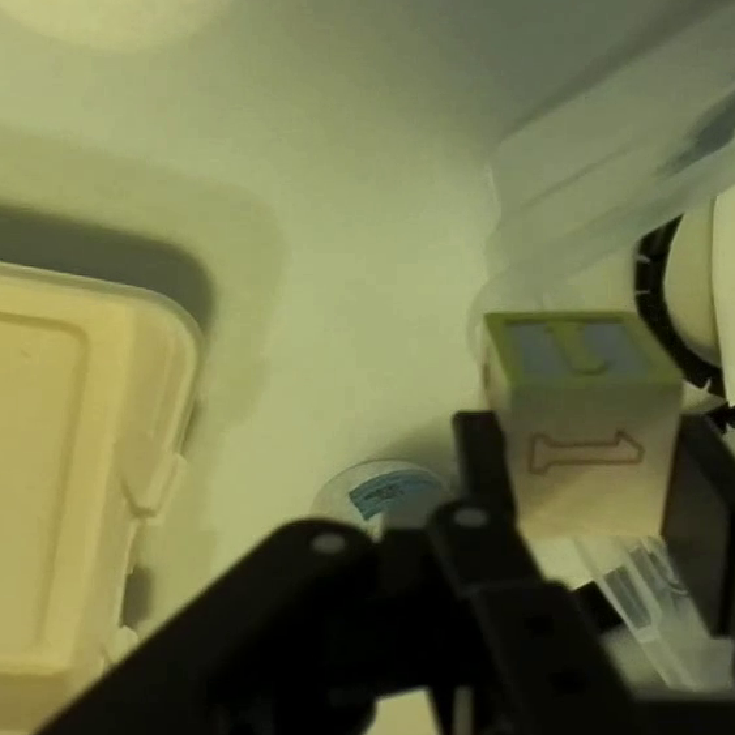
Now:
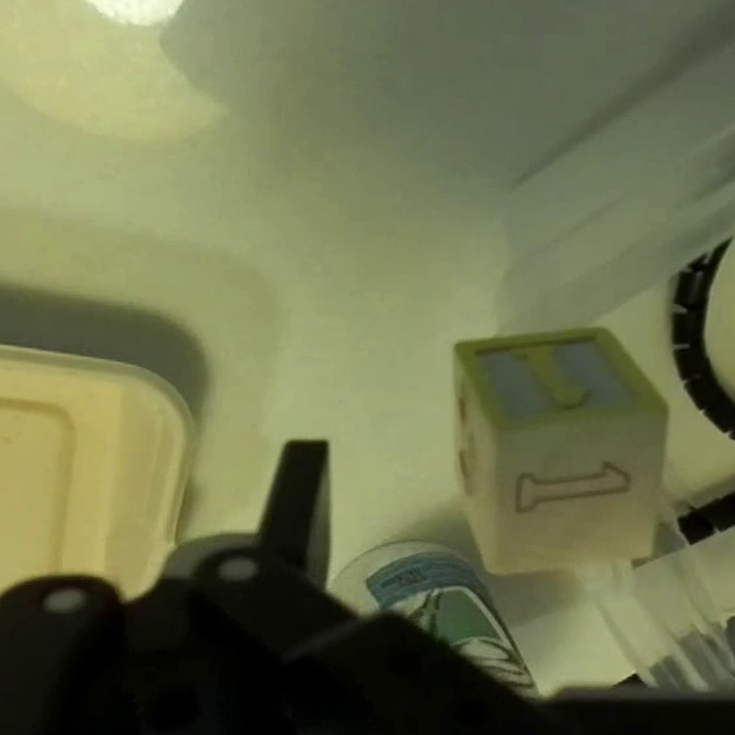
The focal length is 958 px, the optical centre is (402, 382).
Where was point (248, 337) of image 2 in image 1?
[253, 268]
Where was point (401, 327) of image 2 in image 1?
[392, 264]
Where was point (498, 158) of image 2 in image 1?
[489, 115]
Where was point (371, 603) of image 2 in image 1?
[352, 514]
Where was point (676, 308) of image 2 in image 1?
[640, 257]
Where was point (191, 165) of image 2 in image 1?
[209, 107]
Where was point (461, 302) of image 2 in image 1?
[448, 244]
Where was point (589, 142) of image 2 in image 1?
[573, 104]
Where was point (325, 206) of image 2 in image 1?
[330, 152]
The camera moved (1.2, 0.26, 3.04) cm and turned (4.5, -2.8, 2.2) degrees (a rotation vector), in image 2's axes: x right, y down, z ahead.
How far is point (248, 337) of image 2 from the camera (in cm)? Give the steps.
In image 1: (253, 268)
Lens distortion: small
Corrected for the turn = (253, 268) rotated by (-4.5, 2.8, -2.2) degrees = (299, 349)
Disparity in x = 299 - 248 = 51 px
Pixels from centre = 299 - 402 = -103 px
Depth = (focal length * move right - pixels from centre * move ahead) / disparity = (958 * 1.2 - (-103) * 3.04) / 51 = (1149.6 - (-313.12)) / 51 = 1462.72 / 51 = 28.7 cm
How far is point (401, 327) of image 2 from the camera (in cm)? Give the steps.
In image 1: (392, 264)
Lens distortion: small
Corrected for the turn = (392, 264) rotated by (-4.5, 2.8, -2.2) degrees = (436, 339)
Disparity in x = 436 - 401 = 35 px
Pixels from centre = 436 - 402 = 34 px
Depth = (focal length * move right - pixels from centre * move ahead) / disparity = (958 * 1.2 - 34 * 3.04) / 35 = (1149.6 - 103.36) / 35 = 1046.24 / 35 = 29.9 cm
